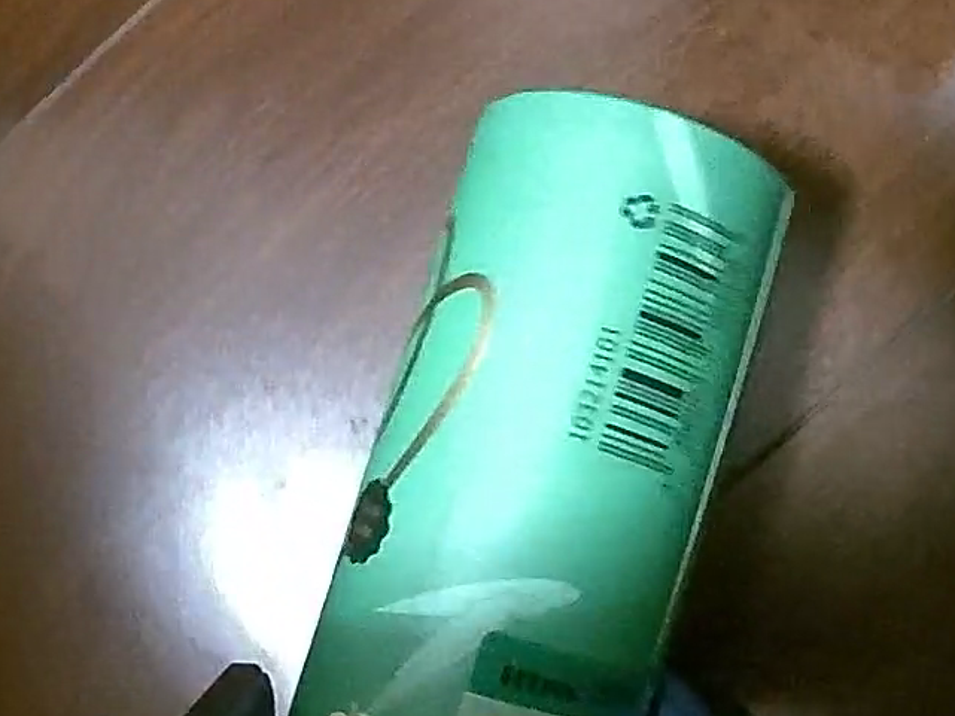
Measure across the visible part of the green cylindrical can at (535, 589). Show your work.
Physical size ≈ 4.0 cm
Edge pixels: (348, 528), (670, 633)
Size in the image = sqrt((670 - 348)^2 + (633 - 528)^2) = 339 px
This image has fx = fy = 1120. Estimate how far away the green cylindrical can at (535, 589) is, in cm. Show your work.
Depth = focal length * physical size / size in the image = 1120 * 4.0 / 339 = 13.2 cm
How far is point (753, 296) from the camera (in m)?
0.133
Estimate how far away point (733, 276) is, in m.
0.130
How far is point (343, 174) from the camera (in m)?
0.179
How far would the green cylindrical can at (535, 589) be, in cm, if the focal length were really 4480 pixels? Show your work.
Depth = focal length * physical size / size in the image = 4480 * 4.0 / 339 = 52.9 cm
